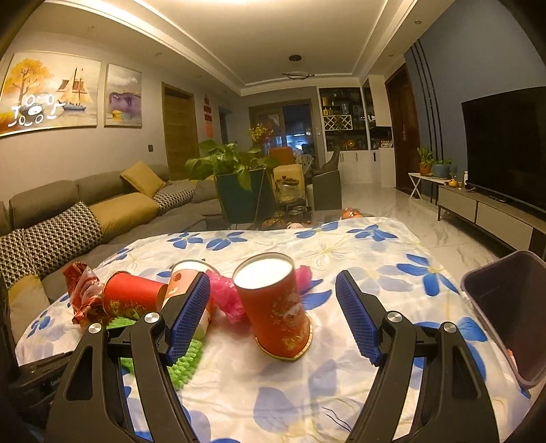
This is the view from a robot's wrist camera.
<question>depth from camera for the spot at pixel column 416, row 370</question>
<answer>0.3 ft.</answer>
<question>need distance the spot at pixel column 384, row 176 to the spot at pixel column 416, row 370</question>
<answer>14.5 ft.</answer>
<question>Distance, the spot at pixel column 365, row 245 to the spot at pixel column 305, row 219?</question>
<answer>1.8 ft.</answer>
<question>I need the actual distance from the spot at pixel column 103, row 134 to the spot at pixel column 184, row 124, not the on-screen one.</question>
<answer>5.3 ft.</answer>
